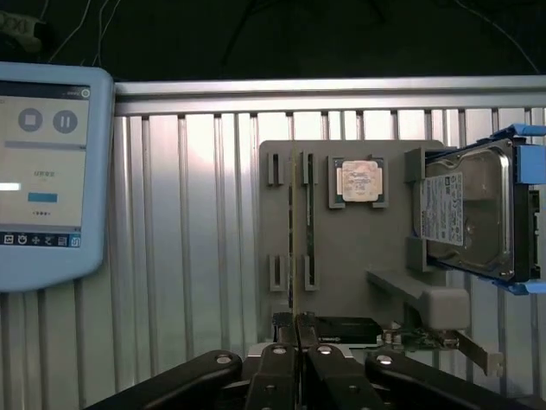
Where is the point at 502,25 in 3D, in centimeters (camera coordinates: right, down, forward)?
(87.5, -68.4, 129.3)

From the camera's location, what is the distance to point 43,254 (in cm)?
32.9

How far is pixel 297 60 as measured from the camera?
122.9 cm

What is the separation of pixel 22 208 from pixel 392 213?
0.39 metres

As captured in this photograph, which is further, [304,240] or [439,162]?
[304,240]

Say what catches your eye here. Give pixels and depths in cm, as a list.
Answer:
- blue bracket (532, 164): 22.8 cm

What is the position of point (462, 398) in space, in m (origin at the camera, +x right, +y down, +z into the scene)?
(0.045, 0.046, 0.080)

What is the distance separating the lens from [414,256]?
1.176 ft

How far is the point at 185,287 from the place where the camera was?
0.37 m

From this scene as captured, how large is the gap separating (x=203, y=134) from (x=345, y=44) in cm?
105.6

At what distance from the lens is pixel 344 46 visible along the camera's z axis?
1239 millimetres

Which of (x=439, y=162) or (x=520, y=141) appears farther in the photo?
(x=439, y=162)

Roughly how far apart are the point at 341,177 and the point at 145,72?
110.8 cm

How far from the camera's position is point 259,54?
1226mm

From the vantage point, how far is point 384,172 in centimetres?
36.7

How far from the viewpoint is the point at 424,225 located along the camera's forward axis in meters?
0.34

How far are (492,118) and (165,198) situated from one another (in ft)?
1.26
